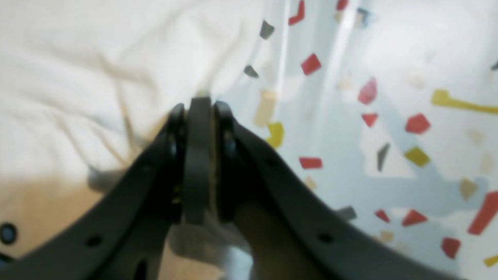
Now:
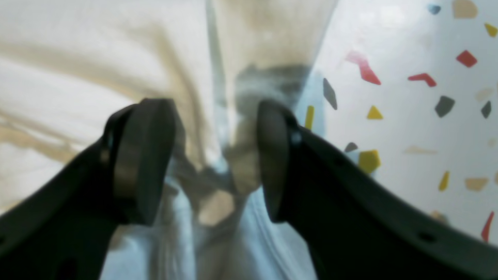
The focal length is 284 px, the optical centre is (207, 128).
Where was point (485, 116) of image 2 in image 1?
out of view
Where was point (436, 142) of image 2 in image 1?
out of view
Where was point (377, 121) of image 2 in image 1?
out of view
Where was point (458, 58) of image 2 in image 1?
out of view
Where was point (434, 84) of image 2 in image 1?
out of view
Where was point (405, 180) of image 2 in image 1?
out of view
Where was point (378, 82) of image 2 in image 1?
out of view
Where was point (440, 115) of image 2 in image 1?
out of view
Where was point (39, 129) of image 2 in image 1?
out of view
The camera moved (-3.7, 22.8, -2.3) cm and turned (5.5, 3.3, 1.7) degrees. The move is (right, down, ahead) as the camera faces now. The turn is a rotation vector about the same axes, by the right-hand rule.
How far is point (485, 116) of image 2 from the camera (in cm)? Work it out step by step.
Same point in image 1: out of view, so can't triangulate
Depth ≈ 13.7 cm
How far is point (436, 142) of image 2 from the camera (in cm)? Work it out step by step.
Same point in image 1: out of view, so can't triangulate
Depth ≈ 13.6 cm
